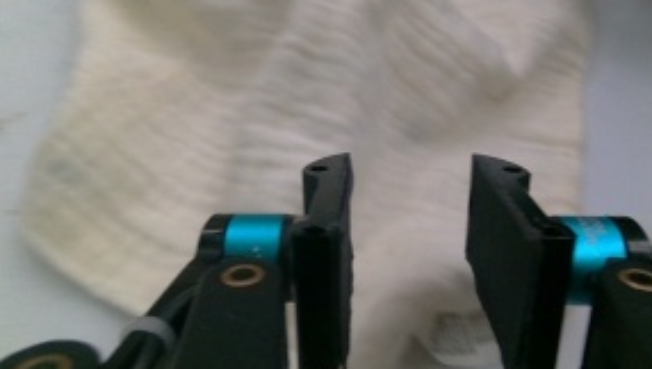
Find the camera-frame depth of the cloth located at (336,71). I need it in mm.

around 171 mm

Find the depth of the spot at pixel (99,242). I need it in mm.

around 171 mm

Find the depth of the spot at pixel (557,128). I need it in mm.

around 221 mm

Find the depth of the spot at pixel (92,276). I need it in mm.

around 164 mm

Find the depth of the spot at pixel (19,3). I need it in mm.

around 245 mm

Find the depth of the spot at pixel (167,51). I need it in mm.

around 208 mm

